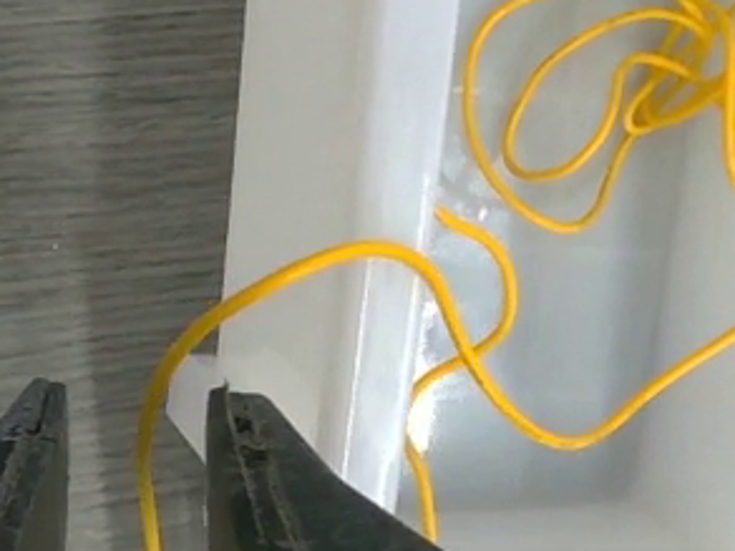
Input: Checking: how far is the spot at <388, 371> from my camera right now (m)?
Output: 0.136
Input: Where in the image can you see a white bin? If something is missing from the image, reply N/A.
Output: <313, 38>
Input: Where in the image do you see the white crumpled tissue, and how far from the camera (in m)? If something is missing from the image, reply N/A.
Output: N/A
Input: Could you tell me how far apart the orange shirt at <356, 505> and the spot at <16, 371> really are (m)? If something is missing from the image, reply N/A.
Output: N/A
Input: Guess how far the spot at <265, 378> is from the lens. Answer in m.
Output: 0.172
